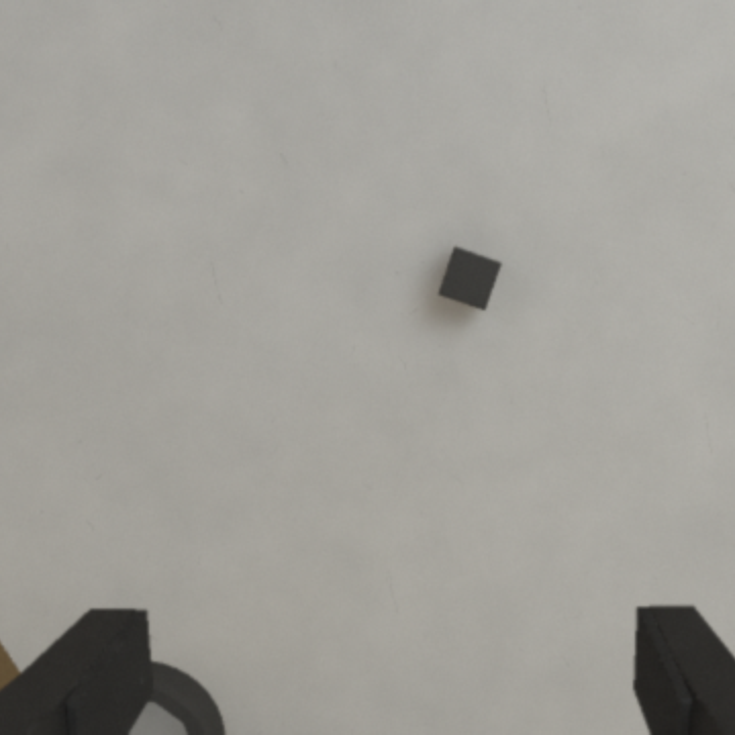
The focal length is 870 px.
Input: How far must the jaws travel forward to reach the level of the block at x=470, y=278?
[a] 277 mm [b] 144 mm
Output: a
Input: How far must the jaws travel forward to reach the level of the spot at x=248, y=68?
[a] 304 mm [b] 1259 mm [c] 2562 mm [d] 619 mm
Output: a
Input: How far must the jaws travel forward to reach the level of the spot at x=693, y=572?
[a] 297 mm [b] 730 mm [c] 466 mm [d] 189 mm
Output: a
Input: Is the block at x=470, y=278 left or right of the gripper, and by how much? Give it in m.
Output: 0.019 m to the right
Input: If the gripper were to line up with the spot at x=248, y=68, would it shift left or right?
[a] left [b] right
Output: a
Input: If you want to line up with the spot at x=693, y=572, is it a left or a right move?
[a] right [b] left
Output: a
